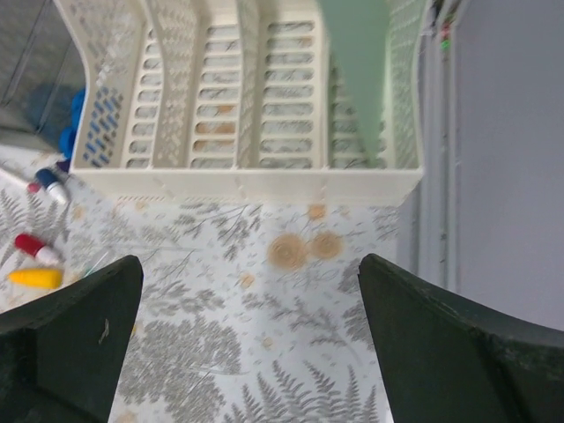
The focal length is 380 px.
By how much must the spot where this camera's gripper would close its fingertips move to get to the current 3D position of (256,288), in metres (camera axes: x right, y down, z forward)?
(-0.014, 0.060, 0.248)

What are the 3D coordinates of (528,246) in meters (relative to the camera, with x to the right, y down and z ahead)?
(0.184, 0.026, 0.299)

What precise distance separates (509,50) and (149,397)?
0.484m

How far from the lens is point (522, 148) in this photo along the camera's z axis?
328 mm

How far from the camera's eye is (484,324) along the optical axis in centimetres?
8.1

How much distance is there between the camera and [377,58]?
367mm

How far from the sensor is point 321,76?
1.509 ft

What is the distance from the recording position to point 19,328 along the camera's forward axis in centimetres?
7.2

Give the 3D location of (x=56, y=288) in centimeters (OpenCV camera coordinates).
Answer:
(-25.0, 8.5, 40.1)

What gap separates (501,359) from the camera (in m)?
0.067

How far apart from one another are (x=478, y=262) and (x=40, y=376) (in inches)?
15.15

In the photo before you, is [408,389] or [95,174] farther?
[95,174]

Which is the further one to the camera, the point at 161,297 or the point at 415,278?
the point at 161,297

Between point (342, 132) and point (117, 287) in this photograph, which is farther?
point (342, 132)

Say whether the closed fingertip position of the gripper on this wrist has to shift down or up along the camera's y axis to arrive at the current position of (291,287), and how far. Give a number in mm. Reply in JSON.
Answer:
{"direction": "down", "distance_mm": 59}

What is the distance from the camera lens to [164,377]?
375 mm

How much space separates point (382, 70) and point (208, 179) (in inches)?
7.91

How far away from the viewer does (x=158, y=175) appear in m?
0.354

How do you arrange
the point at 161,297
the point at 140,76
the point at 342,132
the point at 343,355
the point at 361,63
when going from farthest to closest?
the point at 140,76 > the point at 342,132 > the point at 161,297 > the point at 343,355 > the point at 361,63

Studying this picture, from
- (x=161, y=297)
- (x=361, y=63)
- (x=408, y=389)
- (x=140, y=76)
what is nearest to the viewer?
(x=408, y=389)

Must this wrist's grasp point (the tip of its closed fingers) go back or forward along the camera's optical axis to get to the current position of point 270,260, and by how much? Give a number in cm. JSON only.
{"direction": "forward", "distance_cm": 25.6}

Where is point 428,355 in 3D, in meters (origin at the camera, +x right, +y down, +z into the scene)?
(0.035, 0.035, 0.094)

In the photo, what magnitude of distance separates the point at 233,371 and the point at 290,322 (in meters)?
0.074

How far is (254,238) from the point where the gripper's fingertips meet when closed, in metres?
0.265

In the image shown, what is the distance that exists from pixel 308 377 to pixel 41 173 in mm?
377

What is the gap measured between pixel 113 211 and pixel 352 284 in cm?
28.1

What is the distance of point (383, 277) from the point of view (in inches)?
4.93
